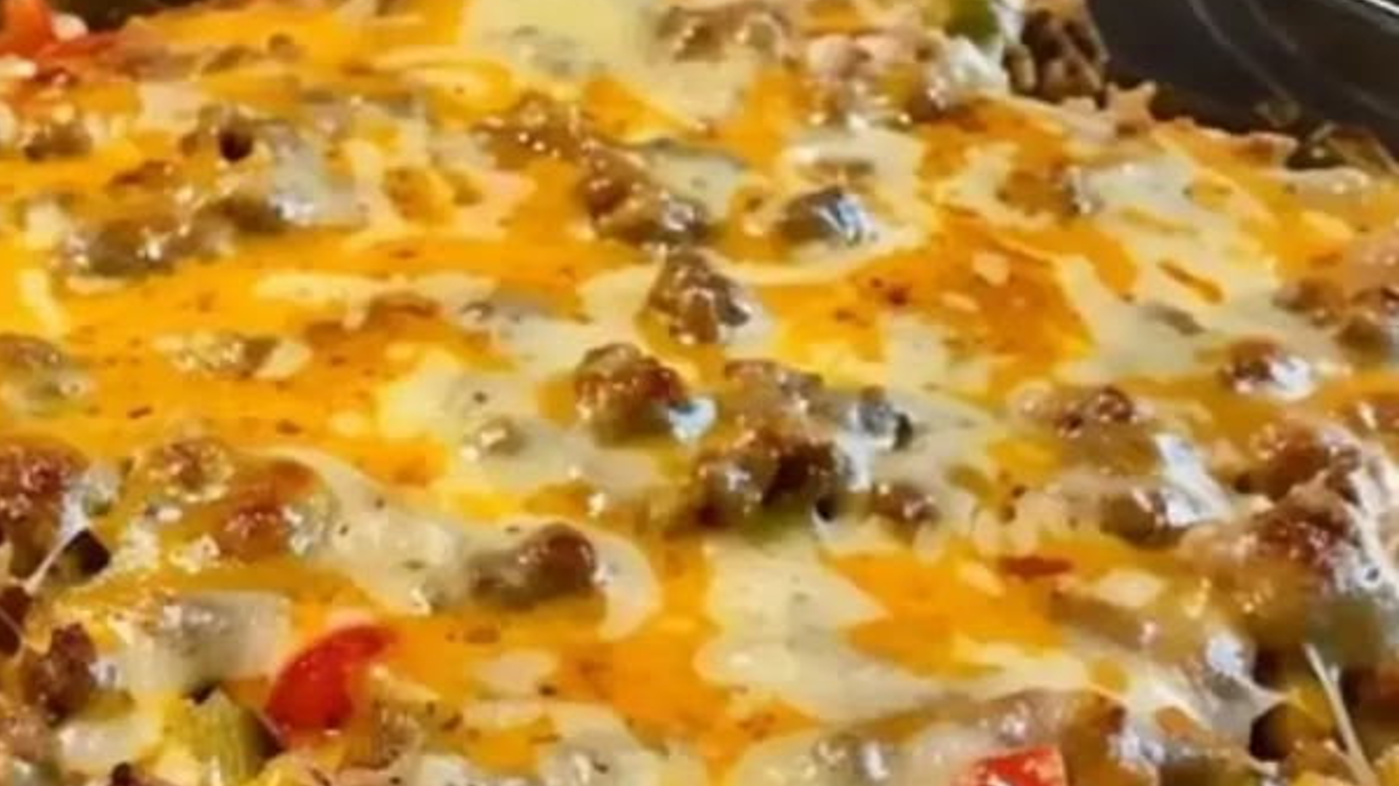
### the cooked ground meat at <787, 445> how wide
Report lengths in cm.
about 2.4 centimetres

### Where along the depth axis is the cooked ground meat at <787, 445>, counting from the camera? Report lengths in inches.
about 20.3 inches

